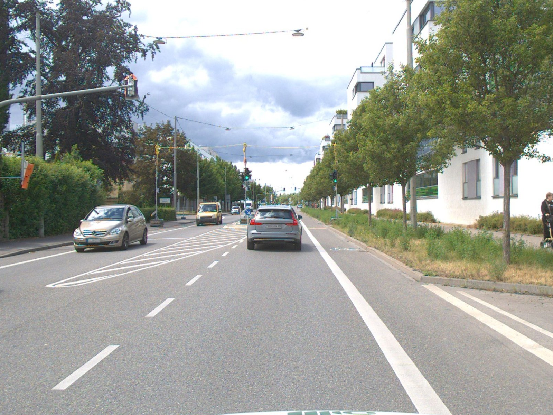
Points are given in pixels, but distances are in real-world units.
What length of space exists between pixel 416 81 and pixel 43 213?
19.6m

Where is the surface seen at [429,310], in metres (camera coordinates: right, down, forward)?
(2.29, 1.46, 8.25)

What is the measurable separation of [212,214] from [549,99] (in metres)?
35.7

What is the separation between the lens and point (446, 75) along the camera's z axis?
12.4 m

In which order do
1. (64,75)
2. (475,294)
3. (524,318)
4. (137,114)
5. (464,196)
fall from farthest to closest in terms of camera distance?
1. (137,114)
2. (64,75)
3. (464,196)
4. (475,294)
5. (524,318)

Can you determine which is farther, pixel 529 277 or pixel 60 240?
pixel 60 240

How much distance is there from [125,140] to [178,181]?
60.0 ft

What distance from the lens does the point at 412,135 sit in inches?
806

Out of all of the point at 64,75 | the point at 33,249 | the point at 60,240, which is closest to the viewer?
the point at 33,249

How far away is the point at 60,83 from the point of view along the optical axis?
42045mm

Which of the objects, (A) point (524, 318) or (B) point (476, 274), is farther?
(B) point (476, 274)

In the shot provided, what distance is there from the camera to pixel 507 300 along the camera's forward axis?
8.97m

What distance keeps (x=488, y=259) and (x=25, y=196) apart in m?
20.0

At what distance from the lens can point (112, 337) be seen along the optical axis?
6.68 m

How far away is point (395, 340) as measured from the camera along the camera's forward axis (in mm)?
6425

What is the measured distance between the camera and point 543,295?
30.8 feet

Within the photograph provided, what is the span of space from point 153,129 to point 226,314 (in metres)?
61.9

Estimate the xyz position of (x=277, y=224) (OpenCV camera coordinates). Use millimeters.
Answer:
(42, 532, 18030)

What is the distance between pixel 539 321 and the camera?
7413mm

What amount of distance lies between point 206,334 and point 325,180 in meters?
43.6

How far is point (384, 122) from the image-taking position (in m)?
20.9

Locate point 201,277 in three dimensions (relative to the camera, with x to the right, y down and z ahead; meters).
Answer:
(-1.56, 1.40, 11.76)

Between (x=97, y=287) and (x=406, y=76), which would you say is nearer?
(x=97, y=287)
